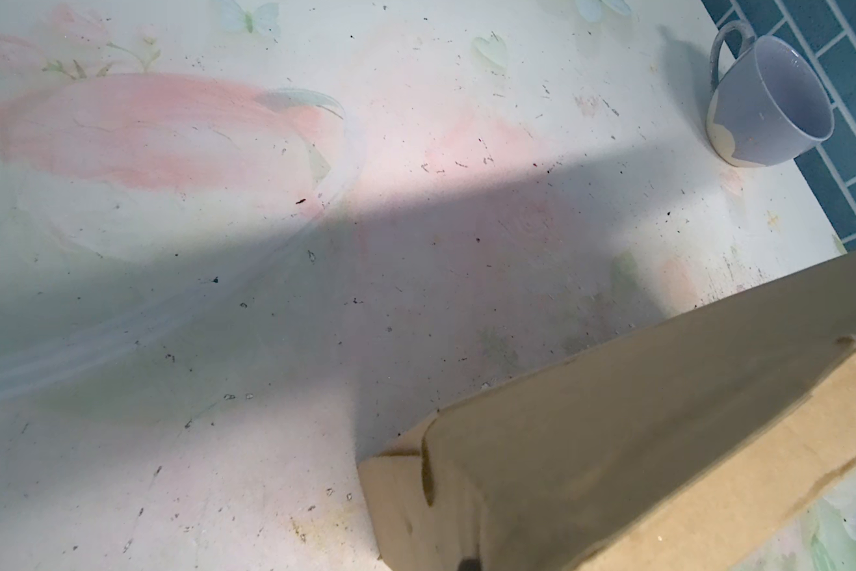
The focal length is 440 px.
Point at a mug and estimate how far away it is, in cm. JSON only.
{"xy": [771, 116], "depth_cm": 42.3}
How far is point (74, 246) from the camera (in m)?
0.224
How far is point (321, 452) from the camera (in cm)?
24.2
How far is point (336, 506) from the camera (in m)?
0.238
